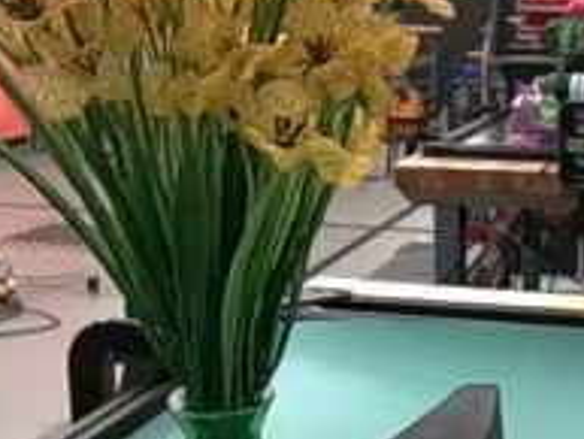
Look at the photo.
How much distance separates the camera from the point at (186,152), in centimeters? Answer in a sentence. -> The point at (186,152) appears at a camera distance of 31.0 cm.
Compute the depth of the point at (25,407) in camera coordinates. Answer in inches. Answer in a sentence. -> The point at (25,407) is at a depth of 122.7 in.
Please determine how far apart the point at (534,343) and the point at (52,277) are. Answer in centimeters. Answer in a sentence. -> The distance of the point at (534,343) from the point at (52,277) is about 383.6 cm.
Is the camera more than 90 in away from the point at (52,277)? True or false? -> true
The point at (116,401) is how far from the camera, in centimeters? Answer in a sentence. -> Measured from the camera, the point at (116,401) is 68.3 cm away.
